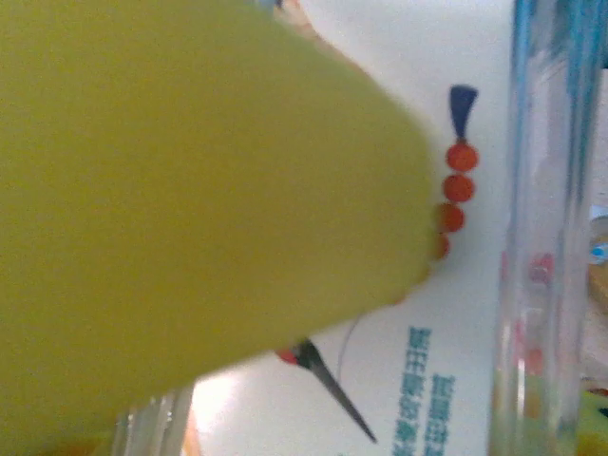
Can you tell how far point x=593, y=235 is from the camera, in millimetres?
Roughly 279 mm.
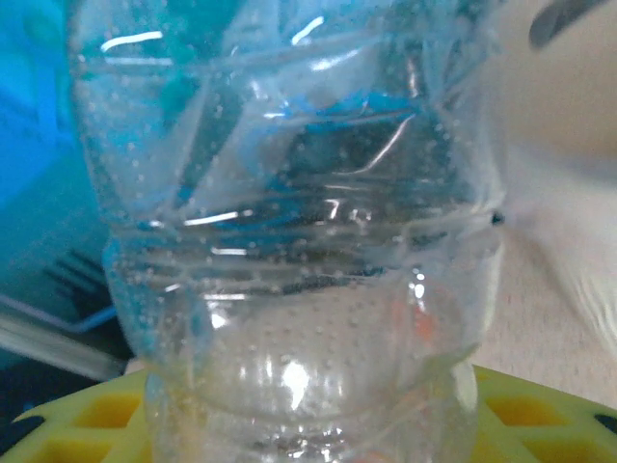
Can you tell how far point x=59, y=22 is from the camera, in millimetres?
Roughly 354 mm.
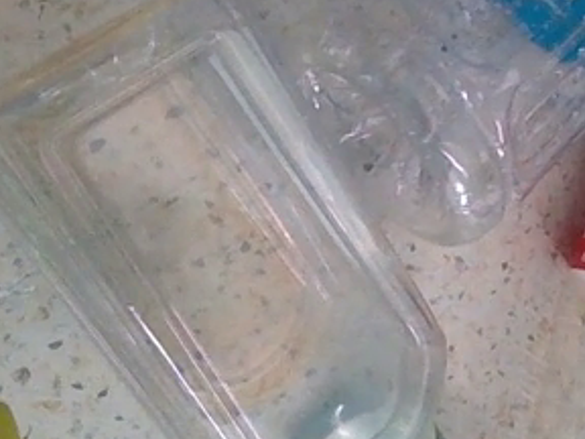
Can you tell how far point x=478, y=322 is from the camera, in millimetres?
Roughly 235 mm.
